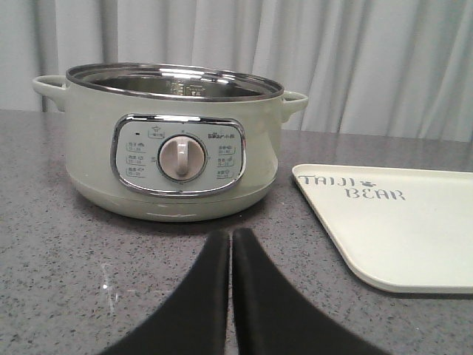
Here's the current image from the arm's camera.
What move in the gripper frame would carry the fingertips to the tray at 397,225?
It's 7.5 inches right, 5.5 inches down and 9.6 inches forward in the gripper's frame.
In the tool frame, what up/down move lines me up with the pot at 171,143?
For the arm to point straight at the pot at 171,143, its up/down shift in the gripper's frame is 1.1 inches down.
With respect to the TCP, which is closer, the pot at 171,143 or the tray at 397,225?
The pot, it's closer.
